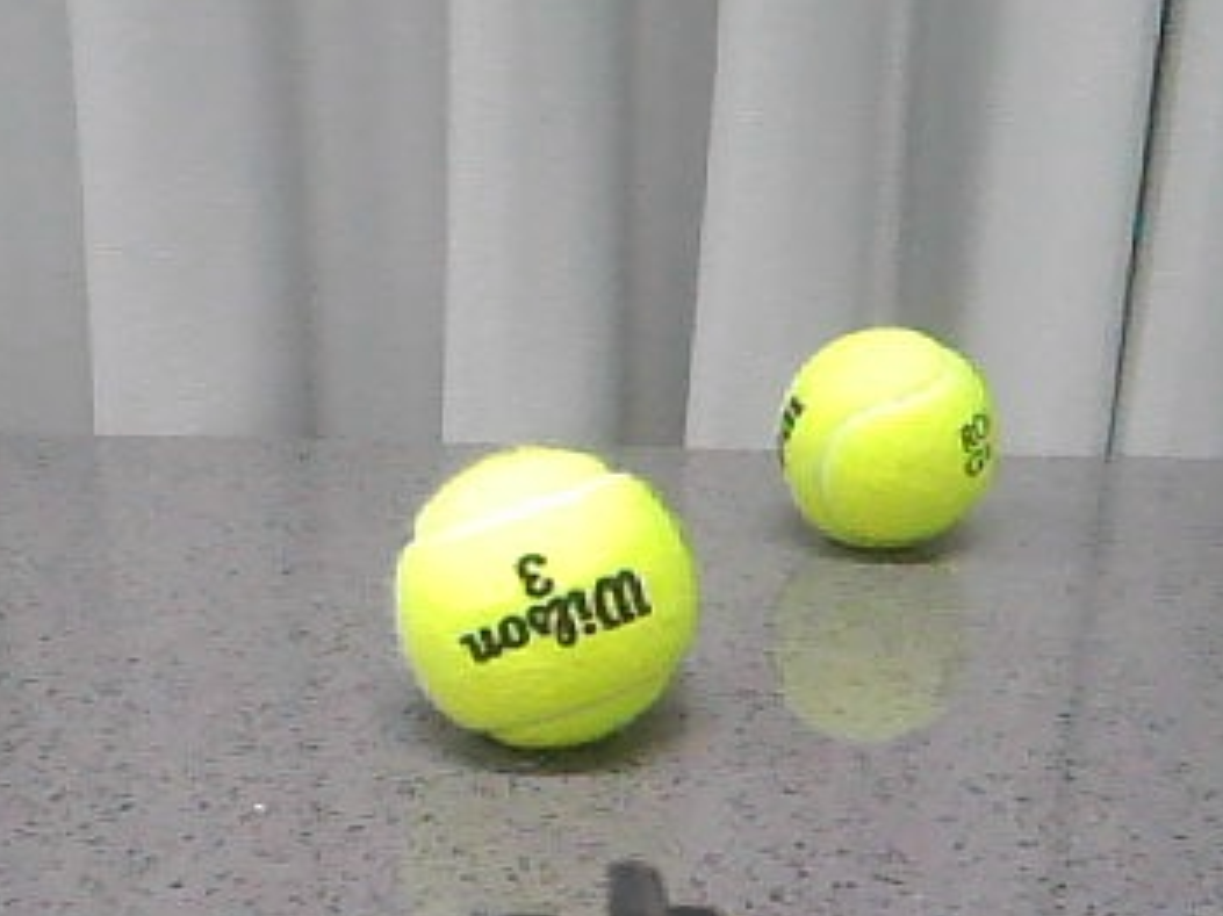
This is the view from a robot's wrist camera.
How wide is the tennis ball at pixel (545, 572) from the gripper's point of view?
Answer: 68 millimeters
